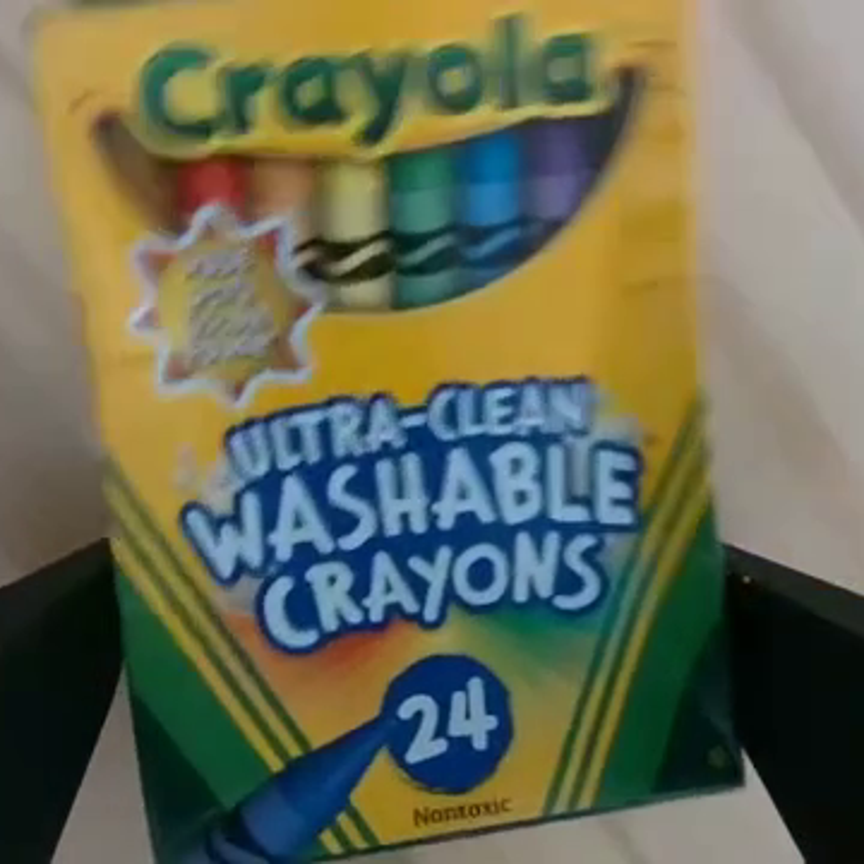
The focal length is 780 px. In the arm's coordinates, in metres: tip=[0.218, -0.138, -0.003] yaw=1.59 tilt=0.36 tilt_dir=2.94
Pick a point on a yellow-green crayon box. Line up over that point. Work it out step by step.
Yellow-green crayon box: pixel (399, 411)
Going straight down, the gripper lands at: (418, 567)
Gap right in the picture ≈ -0.007 m
Gap up in the picture ≈ 0.022 m
Picture right, in the arm's axes = (cos(yaw), sin(yaw)) = (cos(1.59), sin(1.59)) = (-0.019, 1.000)
Picture up, in the arm's axes = (-sin(yaw), cos(yaw)) = (-1.000, -0.019)
Move = gap right × picture right + gap up × picture up = -0.007 × (-0.019, 1.000) + 0.022 × (-1.000, -0.019) = (-0.022, -0.007) m
Goal = tip + move = (0.218, -0.138) + (-0.022, -0.007) = (0.196, -0.145) m
Distance to move = √((-0.022)² + (-0.007)²) = 0.023 m
Already lined up (within 0.02 m)? 0.023 ≥ 0.02, so no
